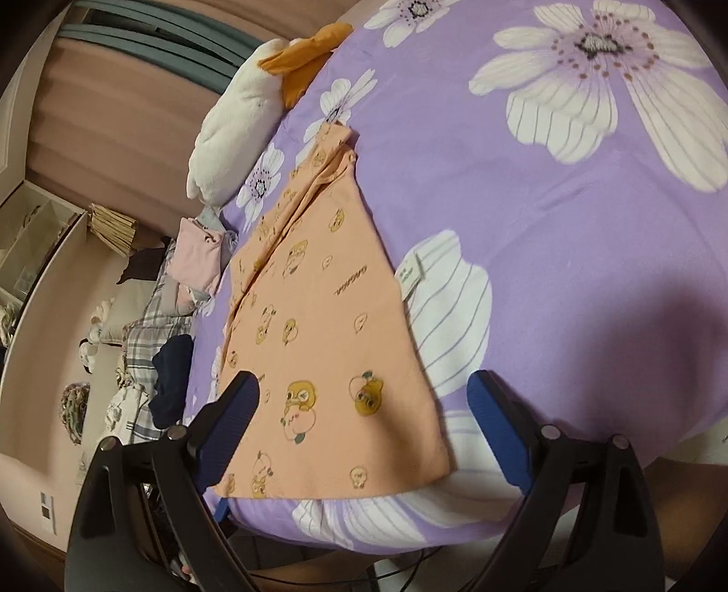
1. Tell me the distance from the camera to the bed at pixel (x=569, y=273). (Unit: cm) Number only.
8.5
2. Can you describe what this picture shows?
A tilted view past an open two-fingered gripper shows a peach garment with cartoon prints spread on a purple bed cover with large white flowers, with a white plush and other soft items farther back.
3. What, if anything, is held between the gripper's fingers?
The gripper isn't holding anything; its fingers are open.
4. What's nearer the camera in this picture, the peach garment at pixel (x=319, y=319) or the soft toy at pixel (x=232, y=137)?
peach garment
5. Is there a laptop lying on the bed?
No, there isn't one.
